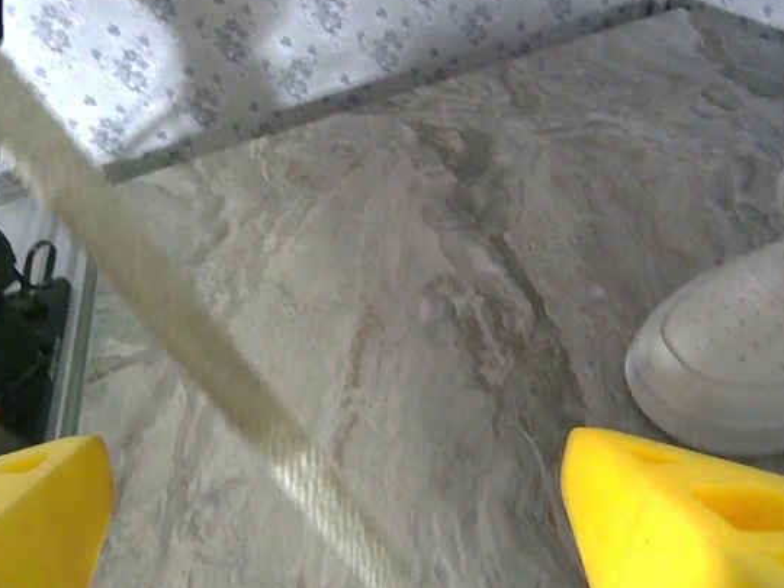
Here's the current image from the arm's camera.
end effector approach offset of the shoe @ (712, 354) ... 15 centimetres.
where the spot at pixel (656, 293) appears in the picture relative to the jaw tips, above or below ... Above.
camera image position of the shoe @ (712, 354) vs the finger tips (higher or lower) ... Higher.
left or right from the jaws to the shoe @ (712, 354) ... Right.
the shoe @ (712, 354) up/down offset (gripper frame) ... Down 9 centimetres.
